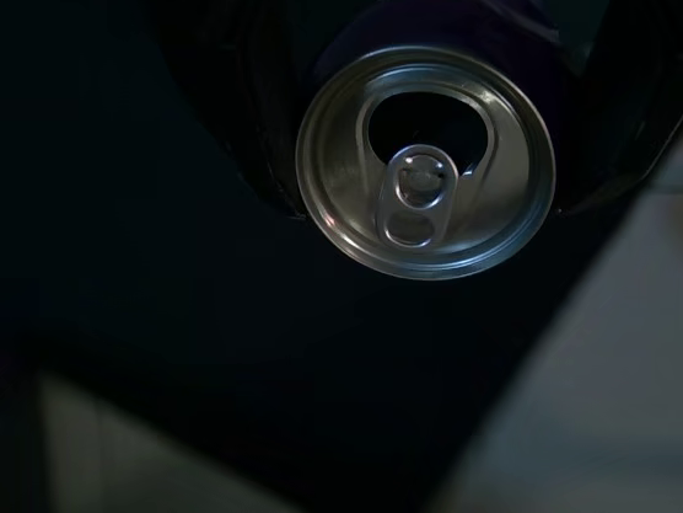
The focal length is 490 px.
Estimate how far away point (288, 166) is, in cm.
8.8
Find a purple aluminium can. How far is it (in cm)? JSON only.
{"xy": [448, 85], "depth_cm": 8.0}
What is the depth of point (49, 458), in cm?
83.3
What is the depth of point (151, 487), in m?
0.83
